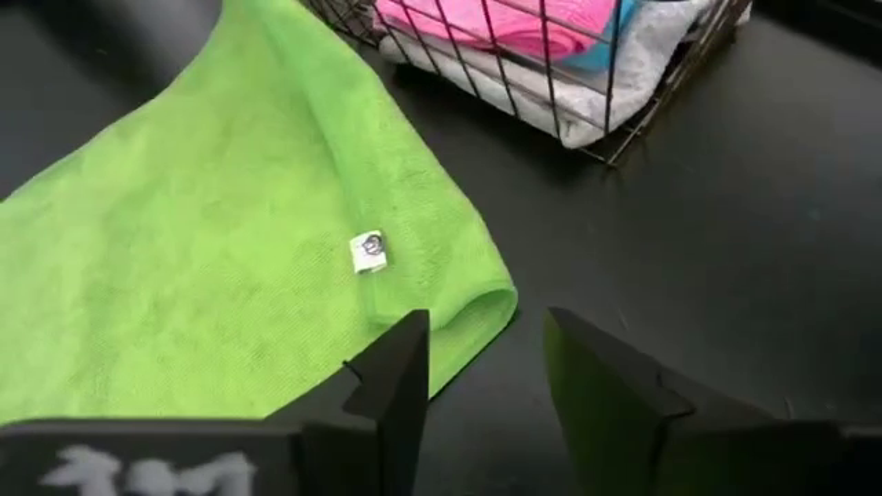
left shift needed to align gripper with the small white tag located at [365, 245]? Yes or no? yes
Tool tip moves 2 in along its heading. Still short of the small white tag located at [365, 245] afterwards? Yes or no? yes
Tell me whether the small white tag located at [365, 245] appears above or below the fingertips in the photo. In the photo, the small white tag located at [365, 245] is above the fingertips.
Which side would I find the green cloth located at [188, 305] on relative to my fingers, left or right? Left!
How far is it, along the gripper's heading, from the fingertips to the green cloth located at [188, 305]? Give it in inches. I'd say 5 in.
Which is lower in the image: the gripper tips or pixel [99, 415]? Pixel [99, 415] is lower in the image.
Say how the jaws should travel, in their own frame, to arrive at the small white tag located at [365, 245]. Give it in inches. It's 2 in left, 1 in down and 5 in forward in the gripper's frame.
